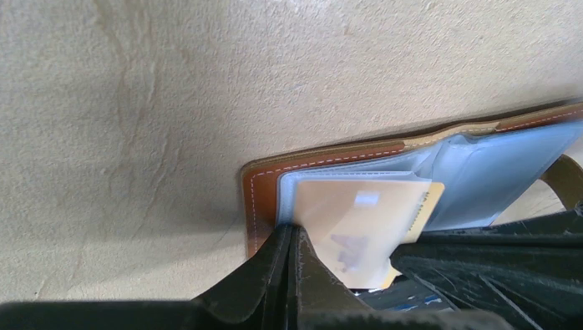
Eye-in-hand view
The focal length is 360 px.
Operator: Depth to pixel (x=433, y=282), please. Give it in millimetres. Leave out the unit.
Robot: 155
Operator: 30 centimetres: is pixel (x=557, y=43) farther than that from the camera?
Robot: No
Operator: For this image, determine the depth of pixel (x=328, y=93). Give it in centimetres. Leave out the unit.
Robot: 10.4
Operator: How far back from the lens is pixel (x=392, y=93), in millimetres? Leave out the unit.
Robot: 112
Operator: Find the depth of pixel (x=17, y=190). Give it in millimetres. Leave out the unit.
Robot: 94
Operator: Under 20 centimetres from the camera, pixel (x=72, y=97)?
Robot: Yes
